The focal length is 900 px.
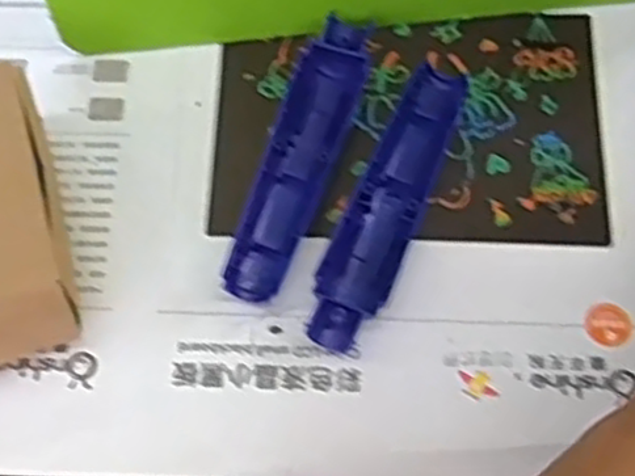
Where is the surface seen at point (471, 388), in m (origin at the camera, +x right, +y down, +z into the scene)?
(0.075, 0.074, 0.442)

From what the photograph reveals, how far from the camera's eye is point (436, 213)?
0.479 m

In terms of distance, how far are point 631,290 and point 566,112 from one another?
106 millimetres

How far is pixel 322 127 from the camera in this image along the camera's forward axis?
0.491 meters

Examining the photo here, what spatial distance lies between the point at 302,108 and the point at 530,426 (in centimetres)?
20.6

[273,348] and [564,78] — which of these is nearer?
[273,348]

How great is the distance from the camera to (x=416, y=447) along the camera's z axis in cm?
43.4

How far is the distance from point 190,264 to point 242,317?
42 mm

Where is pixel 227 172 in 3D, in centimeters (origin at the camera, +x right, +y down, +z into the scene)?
(-5.0, -3.7, 49.9)

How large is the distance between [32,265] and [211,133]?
0.131 m

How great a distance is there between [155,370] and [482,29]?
26.6cm

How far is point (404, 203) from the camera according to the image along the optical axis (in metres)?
0.472

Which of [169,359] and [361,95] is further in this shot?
[361,95]

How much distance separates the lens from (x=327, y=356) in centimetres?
44.9

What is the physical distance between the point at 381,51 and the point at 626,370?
0.717 feet

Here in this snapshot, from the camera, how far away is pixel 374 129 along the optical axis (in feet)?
1.631

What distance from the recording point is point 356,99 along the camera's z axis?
0.500 meters

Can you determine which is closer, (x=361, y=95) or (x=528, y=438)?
(x=528, y=438)

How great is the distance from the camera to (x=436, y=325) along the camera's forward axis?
455mm

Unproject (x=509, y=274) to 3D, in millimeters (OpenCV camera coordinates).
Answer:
(99, 19, 467)

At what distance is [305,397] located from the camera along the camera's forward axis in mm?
440
